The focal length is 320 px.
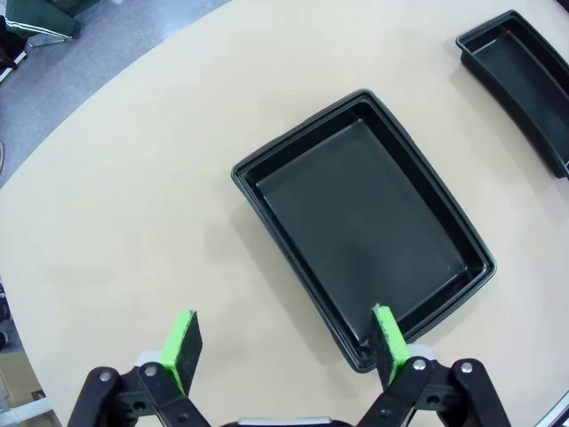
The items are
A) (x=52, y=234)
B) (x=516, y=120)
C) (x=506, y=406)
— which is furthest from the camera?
(x=52, y=234)

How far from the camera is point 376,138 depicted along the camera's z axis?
0.272 metres

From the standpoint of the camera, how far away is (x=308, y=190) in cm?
27.1

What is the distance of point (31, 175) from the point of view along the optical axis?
0.317 m

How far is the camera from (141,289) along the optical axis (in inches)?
10.78

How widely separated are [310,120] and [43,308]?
1.158 ft

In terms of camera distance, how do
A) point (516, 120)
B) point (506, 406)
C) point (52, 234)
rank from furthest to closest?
1. point (52, 234)
2. point (516, 120)
3. point (506, 406)

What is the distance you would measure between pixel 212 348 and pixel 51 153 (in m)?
0.305

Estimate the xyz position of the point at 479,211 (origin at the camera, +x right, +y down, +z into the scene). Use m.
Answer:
(0.176, -0.005, 0.253)

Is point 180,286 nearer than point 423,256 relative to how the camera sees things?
No

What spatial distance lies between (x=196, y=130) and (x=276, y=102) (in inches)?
3.25

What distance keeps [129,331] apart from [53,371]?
0.450 feet

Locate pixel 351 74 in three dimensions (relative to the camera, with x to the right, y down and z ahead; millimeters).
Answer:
(66, -140, 289)

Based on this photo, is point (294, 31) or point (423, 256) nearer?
point (423, 256)

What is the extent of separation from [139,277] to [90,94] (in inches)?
60.77

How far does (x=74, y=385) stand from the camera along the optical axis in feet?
0.864

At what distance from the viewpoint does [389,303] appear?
24.6 centimetres

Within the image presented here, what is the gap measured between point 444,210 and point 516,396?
0.204m

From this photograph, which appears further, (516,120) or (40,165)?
(40,165)

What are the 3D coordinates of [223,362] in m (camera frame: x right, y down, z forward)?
(-0.053, 0.126, 0.254)

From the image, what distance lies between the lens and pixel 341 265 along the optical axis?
25.6 cm

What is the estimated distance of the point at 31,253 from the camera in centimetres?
29.7

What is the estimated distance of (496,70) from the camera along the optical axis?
0.274 metres
